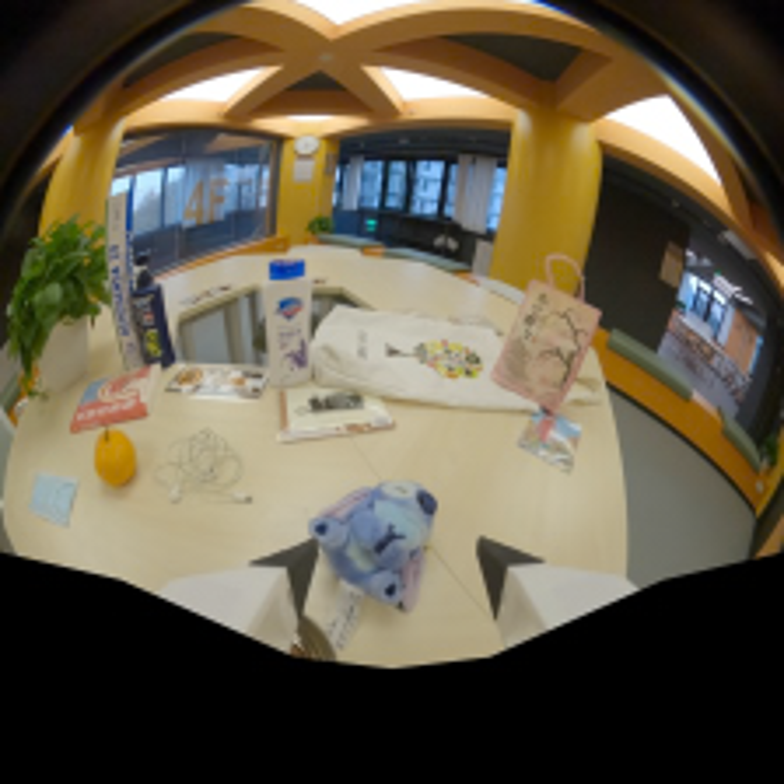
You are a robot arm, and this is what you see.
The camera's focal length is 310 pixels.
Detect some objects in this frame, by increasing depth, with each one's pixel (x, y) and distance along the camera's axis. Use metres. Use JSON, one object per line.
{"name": "blue plush toy", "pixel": [376, 537], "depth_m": 0.221}
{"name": "white earphone cable", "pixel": [201, 463], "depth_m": 0.332}
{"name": "white body wash bottle", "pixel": [288, 292], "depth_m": 0.401}
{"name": "dark blue bottle", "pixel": [148, 299], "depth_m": 0.401}
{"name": "white notebook", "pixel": [309, 411], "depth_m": 0.435}
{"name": "pink paper gift bag", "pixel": [551, 334], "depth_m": 0.494}
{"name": "white canvas tote bag", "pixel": [383, 355], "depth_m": 0.597}
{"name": "green potted plant", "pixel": [320, 225], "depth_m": 3.990}

